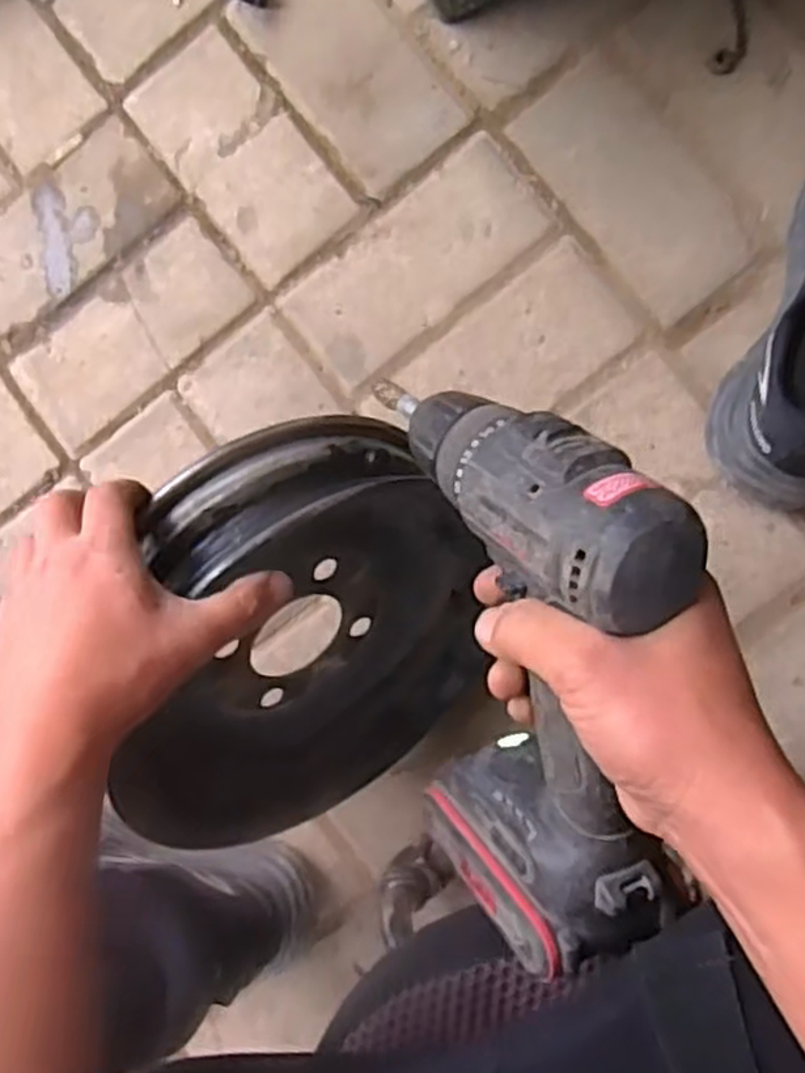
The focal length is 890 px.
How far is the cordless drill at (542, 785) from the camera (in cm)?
36.3
